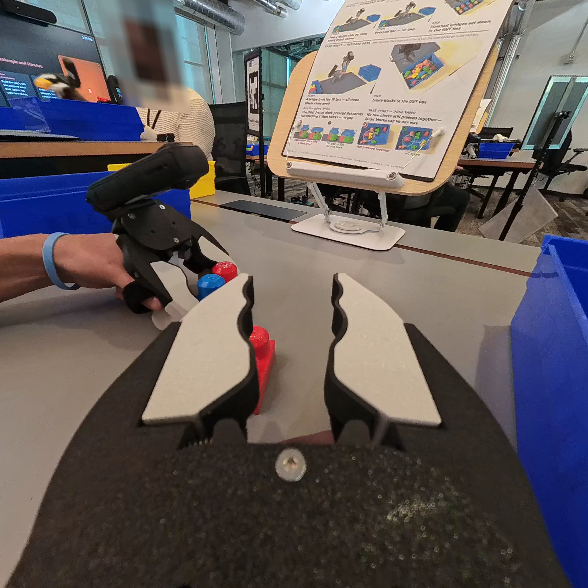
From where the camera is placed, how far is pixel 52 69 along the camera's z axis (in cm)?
275.3

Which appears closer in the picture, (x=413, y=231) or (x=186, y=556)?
(x=186, y=556)

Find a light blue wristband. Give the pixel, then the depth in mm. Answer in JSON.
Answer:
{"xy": [51, 261], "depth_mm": 243}

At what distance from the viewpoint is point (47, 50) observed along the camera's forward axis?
8.809 feet

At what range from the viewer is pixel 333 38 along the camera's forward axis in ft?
1.49

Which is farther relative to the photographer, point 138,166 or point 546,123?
point 546,123

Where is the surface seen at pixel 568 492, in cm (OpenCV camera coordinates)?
(11.7, 8.4, 10.5)

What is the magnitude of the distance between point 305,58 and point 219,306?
59.7cm

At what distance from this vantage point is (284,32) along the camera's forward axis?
4.58m

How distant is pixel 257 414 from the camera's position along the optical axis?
0.615 feet

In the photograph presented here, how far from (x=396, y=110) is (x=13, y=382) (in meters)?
0.57

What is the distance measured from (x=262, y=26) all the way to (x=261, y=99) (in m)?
5.65

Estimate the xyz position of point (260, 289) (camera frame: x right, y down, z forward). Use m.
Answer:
(-0.046, -0.006, 0.340)

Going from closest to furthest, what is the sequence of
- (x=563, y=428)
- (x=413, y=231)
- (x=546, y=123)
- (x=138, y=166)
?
(x=563, y=428)
(x=138, y=166)
(x=413, y=231)
(x=546, y=123)

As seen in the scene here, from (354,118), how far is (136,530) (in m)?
0.53

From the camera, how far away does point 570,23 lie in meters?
3.71

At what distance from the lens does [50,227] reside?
1.180 ft

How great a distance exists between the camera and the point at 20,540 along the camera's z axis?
128 millimetres
